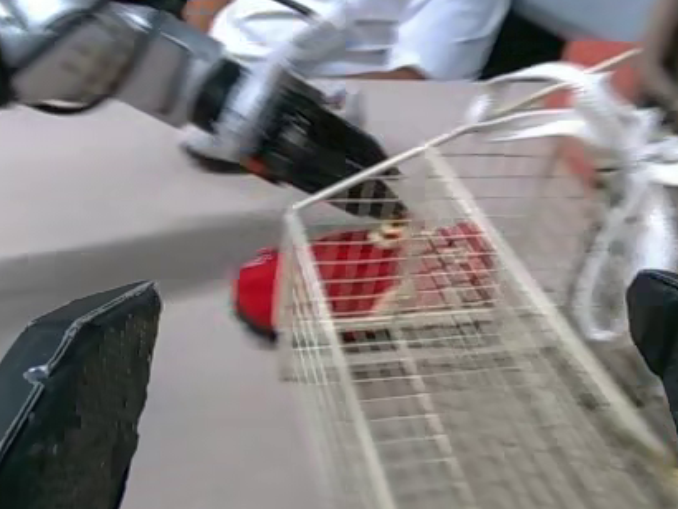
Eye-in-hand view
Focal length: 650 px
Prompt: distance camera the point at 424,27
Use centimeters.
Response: About 90.3 centimeters.

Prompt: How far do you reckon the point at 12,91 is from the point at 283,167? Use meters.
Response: approx 0.151 meters

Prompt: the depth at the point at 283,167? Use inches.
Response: It's roughly 15.5 inches from the lens.

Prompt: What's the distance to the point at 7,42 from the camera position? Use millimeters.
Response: Estimated at 321 millimeters.

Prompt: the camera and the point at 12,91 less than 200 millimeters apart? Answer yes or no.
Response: no

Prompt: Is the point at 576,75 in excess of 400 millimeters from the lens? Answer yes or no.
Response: no

